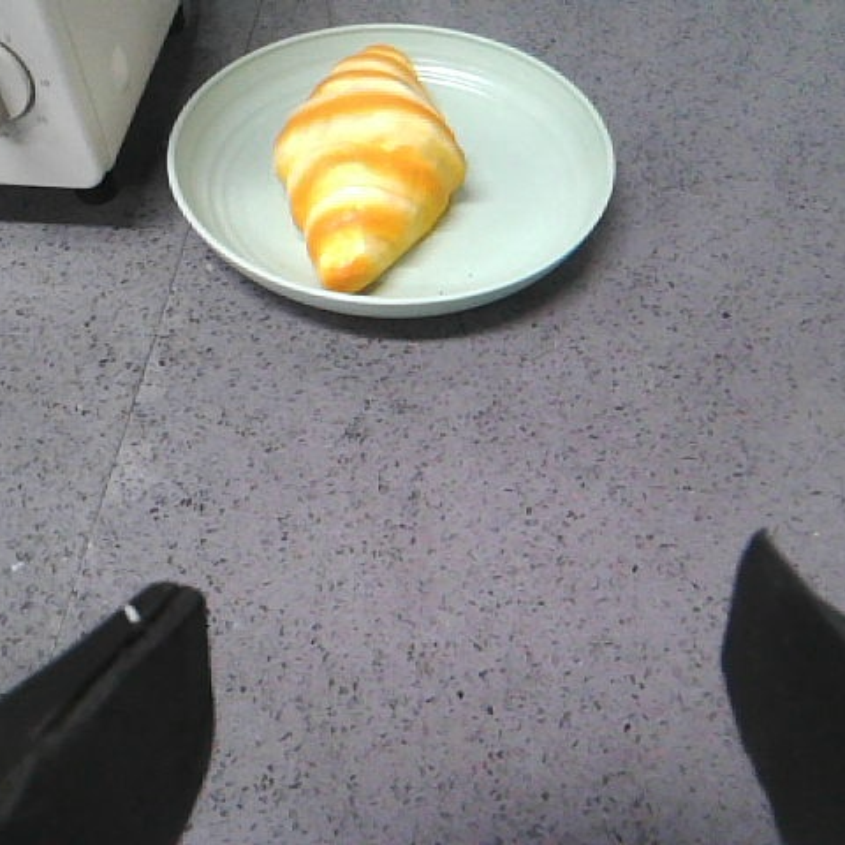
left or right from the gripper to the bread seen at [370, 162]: left
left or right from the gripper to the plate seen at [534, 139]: right
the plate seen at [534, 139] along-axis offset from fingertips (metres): 0.343
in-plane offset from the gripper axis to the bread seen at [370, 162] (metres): left 0.036, up 0.038
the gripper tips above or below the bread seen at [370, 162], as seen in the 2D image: below
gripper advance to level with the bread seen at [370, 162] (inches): 10.6
